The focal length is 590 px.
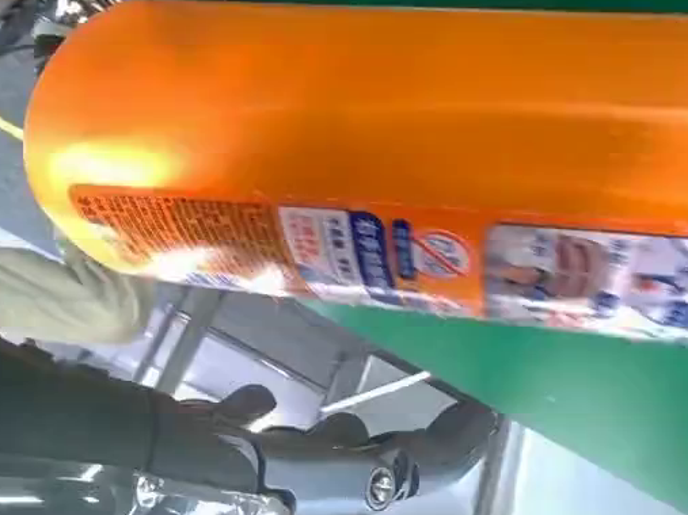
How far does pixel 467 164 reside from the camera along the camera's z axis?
113mm

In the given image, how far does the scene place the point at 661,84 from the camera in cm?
10.5

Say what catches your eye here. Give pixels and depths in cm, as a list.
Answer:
- bottle (523,189): 11.1 cm

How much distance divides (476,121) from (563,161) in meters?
0.018

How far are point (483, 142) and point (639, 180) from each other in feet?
0.093

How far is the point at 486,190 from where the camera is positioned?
0.372ft

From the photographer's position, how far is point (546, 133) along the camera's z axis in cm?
10.8

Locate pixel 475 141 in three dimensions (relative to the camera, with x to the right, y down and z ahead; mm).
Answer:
(25, -22, 112)

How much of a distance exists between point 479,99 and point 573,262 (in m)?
0.037

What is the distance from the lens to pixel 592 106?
0.348ft

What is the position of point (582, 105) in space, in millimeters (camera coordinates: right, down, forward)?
(43, -27, 106)

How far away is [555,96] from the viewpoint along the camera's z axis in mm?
108

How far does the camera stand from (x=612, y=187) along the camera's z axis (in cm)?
10.7

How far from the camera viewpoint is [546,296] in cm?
12.5

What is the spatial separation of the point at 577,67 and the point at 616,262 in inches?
1.47
